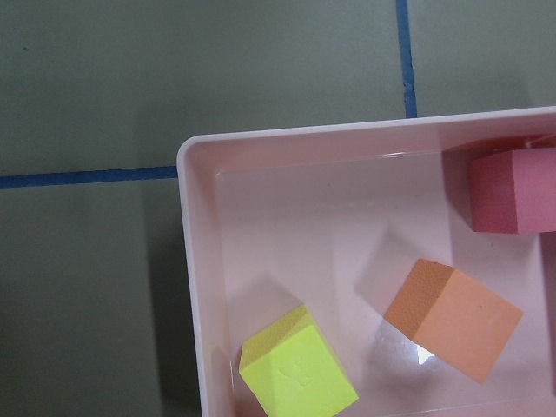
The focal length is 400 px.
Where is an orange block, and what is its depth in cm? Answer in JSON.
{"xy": [446, 312], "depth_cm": 29.1}
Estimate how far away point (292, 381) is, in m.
0.288
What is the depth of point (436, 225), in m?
0.352
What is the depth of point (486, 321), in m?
0.292
